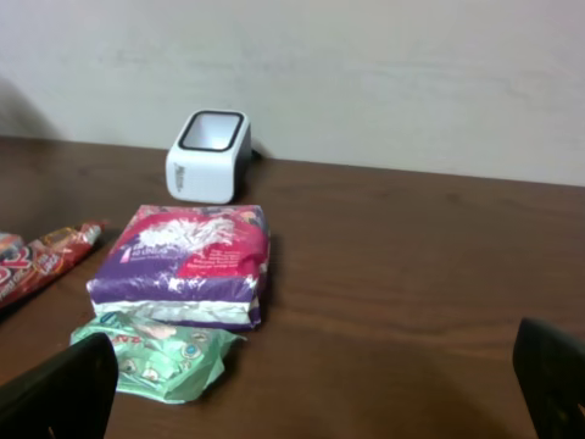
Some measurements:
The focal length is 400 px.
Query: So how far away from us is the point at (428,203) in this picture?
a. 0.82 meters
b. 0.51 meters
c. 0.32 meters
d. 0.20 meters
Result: b
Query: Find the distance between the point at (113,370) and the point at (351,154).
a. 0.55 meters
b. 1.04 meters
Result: a
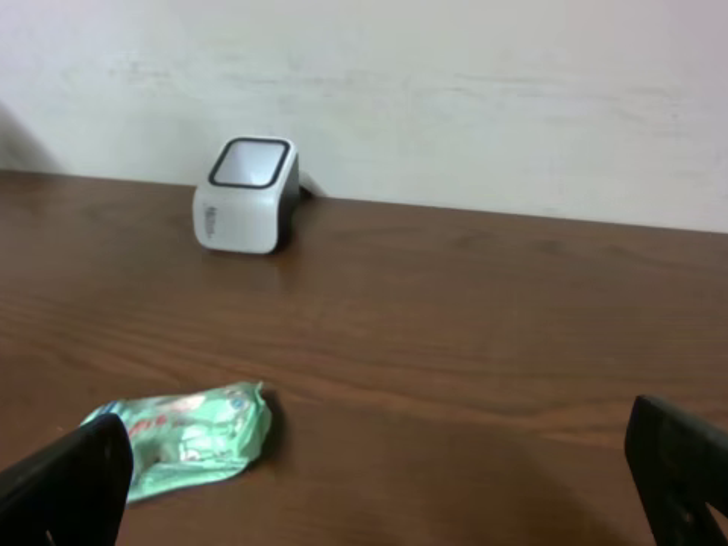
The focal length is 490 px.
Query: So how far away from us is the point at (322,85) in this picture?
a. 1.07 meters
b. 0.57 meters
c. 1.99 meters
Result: b
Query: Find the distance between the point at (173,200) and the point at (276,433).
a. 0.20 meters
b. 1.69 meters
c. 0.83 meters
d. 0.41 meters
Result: d
